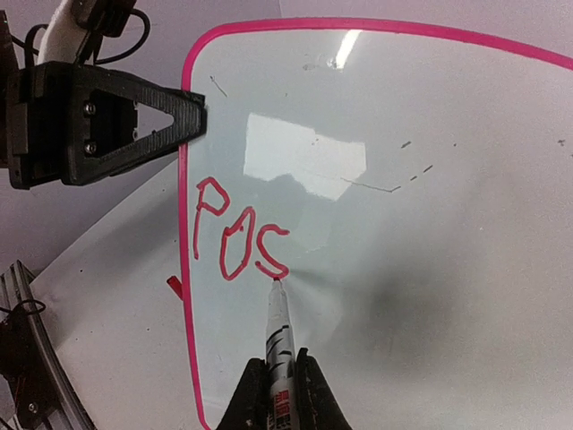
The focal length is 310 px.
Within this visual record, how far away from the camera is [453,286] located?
0.127 metres

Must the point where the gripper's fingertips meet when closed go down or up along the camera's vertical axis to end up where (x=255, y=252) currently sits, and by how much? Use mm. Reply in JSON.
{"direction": "up", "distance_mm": 32}

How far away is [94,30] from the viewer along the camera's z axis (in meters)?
0.137

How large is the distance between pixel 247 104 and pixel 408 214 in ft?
0.295

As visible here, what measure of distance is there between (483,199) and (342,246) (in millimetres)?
69

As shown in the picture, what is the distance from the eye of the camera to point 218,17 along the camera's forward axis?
0.528m

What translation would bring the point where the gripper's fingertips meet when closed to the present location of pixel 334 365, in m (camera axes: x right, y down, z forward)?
(0.028, 0.033, 0.064)

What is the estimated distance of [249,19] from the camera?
0.585 meters

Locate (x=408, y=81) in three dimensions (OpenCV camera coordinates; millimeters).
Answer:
(54, -56, 115)

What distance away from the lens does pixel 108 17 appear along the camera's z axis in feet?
0.459

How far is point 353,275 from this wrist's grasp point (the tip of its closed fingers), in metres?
0.063

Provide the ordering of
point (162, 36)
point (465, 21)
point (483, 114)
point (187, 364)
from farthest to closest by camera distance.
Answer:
point (162, 36) > point (465, 21) > point (187, 364) > point (483, 114)

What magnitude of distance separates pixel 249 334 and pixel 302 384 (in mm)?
104

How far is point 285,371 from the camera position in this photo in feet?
0.264

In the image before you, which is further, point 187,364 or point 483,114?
point 187,364

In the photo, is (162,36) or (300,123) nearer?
(300,123)

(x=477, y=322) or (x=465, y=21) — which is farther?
(x=465, y=21)

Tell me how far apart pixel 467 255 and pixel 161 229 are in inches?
16.59

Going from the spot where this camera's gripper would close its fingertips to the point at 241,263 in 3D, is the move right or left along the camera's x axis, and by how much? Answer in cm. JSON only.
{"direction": "left", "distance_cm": 2.3}

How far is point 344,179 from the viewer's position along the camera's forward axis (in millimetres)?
134

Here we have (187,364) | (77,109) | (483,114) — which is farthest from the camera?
(187,364)

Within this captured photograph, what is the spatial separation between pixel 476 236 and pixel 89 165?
0.195 m

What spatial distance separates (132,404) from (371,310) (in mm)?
287

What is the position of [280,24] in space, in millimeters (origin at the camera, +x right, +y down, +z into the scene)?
(0, -89, 125)

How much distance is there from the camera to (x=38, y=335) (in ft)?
1.057

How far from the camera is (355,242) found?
0.139m

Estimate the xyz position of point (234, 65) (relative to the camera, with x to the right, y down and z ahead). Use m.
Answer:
(-0.022, -0.073, 0.138)
